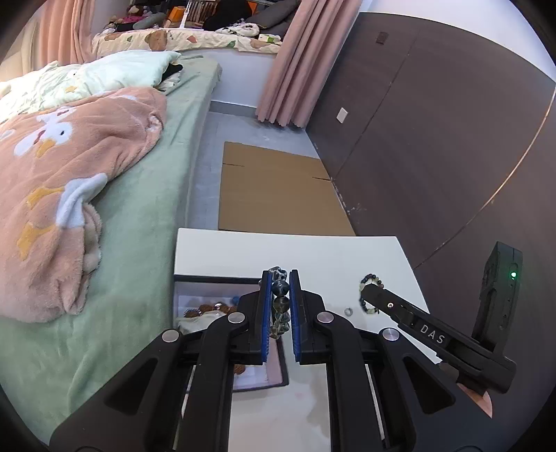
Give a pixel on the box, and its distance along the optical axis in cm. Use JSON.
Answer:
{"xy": [215, 289], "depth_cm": 21.9}

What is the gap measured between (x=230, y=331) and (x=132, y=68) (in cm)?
81.6

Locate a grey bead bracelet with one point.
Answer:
(280, 301)

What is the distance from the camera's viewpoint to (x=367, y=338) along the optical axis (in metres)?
0.07

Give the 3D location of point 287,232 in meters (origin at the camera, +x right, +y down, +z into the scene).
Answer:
(0.043, 0.040, 0.965)

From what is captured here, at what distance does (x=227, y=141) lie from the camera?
1278 millimetres

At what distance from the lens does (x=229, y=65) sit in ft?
4.00

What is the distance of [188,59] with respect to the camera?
3.170 ft

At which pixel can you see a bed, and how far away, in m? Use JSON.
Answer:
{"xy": [146, 216], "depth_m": 0.285}

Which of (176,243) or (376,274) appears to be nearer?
(176,243)

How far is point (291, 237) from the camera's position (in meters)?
0.35

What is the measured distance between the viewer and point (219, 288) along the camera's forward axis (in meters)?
0.22

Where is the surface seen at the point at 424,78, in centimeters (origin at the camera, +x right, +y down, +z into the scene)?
(65.6, -64.7, 61.7)

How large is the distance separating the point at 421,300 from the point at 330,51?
1570mm

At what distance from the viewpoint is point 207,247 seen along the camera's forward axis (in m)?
0.29

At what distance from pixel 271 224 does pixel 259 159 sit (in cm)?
49.5

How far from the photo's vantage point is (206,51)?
1085mm

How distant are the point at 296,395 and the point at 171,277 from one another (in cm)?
22.2

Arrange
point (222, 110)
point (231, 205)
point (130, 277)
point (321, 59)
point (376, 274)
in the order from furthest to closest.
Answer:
point (222, 110) > point (321, 59) > point (231, 205) > point (376, 274) > point (130, 277)

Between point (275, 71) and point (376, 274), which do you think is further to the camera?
point (275, 71)
